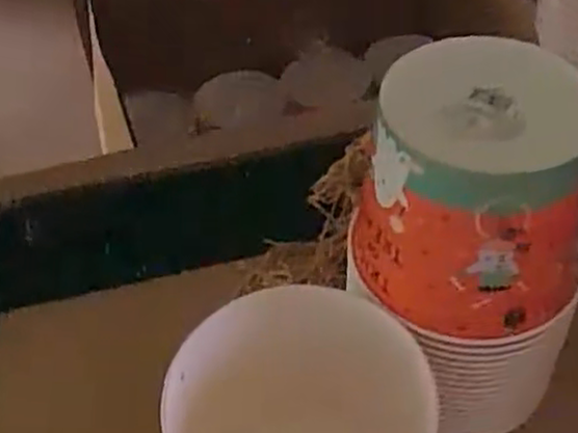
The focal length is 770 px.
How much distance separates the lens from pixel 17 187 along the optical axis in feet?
2.660

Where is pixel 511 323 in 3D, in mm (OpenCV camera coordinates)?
(138, 66, 480)

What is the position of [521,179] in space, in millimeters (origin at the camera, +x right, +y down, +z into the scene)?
(125, -20, 414)

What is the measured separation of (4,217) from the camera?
0.812 m

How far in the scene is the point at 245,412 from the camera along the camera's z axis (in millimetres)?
553

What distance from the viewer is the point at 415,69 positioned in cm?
47.2

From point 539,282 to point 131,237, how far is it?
1.546 feet

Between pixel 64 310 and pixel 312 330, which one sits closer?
pixel 312 330

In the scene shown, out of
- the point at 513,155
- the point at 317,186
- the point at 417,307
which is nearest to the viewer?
the point at 513,155

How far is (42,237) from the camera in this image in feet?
2.668

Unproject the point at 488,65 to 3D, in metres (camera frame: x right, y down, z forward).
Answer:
(0.122, -0.092, 0.468)

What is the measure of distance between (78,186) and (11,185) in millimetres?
76

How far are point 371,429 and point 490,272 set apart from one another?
15.3cm

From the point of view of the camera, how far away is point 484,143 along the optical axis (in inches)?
17.43

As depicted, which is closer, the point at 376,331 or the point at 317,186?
the point at 376,331

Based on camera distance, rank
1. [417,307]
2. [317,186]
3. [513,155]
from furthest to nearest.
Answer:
[317,186], [417,307], [513,155]

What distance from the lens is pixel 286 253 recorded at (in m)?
0.714

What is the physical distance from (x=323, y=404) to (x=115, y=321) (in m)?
0.300

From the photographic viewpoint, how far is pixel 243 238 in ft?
2.632

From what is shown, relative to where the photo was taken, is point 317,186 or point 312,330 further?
point 317,186

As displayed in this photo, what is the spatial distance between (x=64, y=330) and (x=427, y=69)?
0.484 m

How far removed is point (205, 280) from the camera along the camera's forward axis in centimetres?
74.0

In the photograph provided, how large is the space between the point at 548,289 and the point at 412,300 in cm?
8.3
